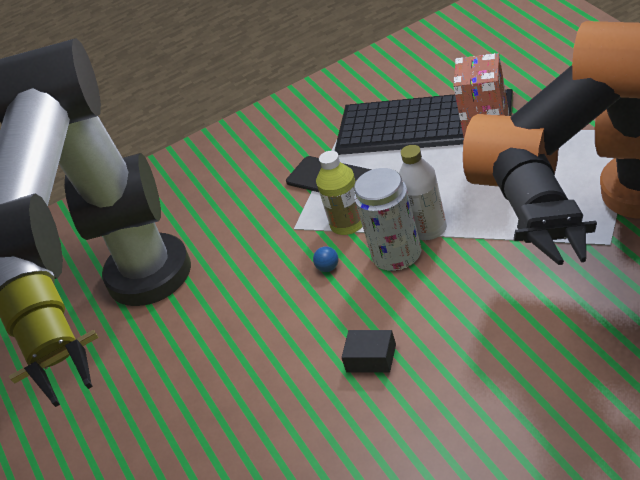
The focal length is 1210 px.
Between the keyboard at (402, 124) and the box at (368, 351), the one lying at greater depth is the keyboard.
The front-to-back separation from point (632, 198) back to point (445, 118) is 28 cm.
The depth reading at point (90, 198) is 180 cm.
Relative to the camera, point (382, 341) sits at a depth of 170 cm.
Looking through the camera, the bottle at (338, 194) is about 188 cm away.
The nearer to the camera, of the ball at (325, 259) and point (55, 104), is point (55, 104).
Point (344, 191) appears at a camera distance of 188 cm.
